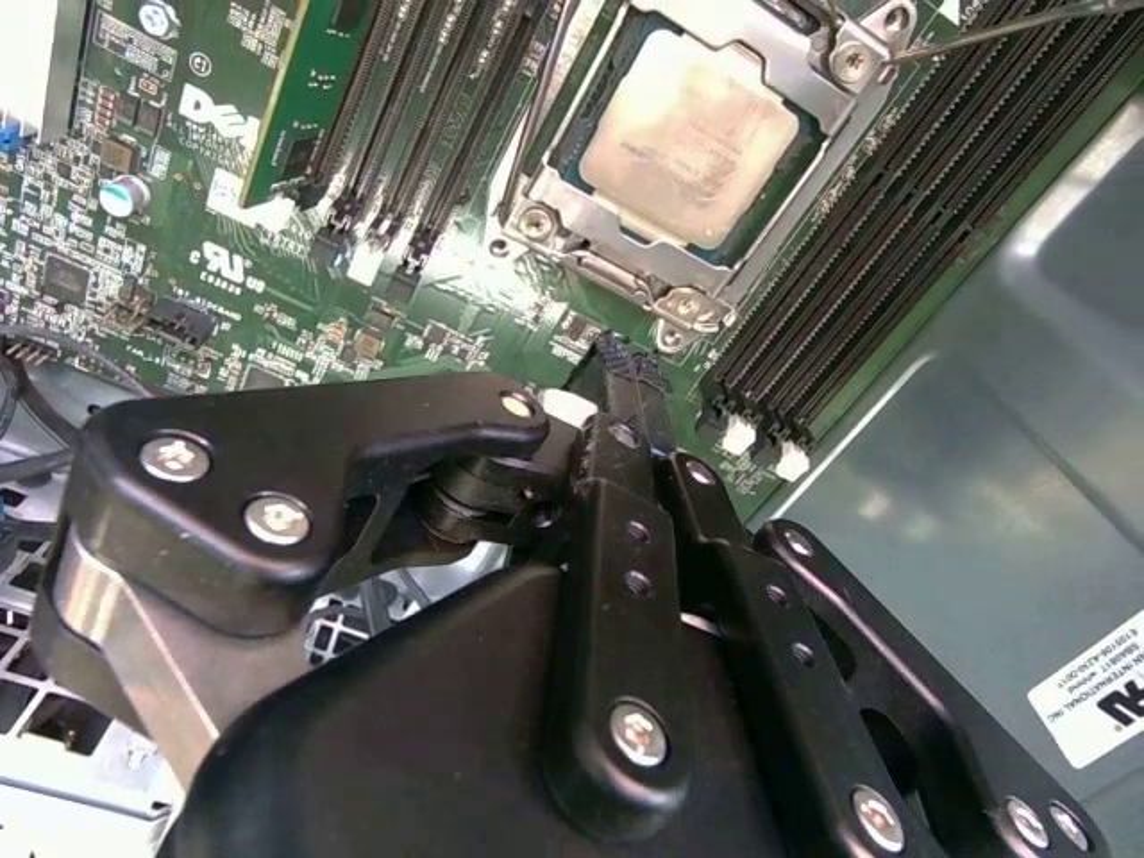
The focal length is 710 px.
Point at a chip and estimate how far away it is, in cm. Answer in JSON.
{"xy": [692, 134], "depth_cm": 16.9}
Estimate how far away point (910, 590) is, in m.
0.175
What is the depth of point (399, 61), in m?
0.164
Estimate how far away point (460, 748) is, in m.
0.060
